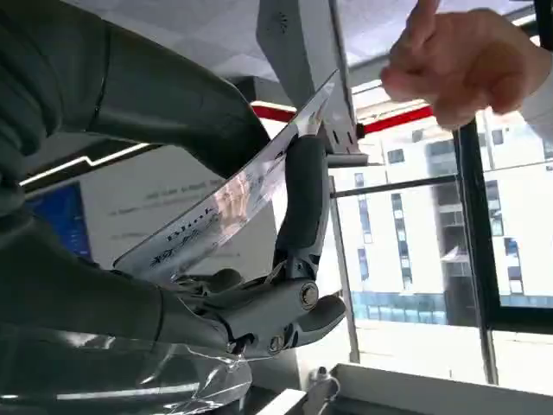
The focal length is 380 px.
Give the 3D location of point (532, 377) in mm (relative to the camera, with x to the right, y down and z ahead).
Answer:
(2069, 1373, 2943)

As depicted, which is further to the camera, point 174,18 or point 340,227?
point 340,227

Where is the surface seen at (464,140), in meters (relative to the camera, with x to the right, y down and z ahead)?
(1.608, -0.573, 3.164)

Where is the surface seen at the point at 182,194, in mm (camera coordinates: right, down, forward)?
(-1021, -136, 4095)

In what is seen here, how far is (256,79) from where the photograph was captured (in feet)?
11.485

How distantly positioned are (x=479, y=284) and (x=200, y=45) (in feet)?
9.600

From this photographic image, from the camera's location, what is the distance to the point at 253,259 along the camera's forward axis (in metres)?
3.337

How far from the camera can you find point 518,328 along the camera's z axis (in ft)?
9.607

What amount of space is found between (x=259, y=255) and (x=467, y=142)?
204.0cm

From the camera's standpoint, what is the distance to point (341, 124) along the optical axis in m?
1.365

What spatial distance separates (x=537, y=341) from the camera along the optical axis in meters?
2.934

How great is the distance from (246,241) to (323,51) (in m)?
2.258

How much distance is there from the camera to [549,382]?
113.37 inches

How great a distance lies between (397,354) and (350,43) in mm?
3000

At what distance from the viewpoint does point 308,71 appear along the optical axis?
1.256 metres

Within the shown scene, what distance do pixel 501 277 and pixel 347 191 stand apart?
170.0 centimetres

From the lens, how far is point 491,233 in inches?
122.21

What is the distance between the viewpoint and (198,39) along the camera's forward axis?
2555 mm

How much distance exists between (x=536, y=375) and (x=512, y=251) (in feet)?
3.298
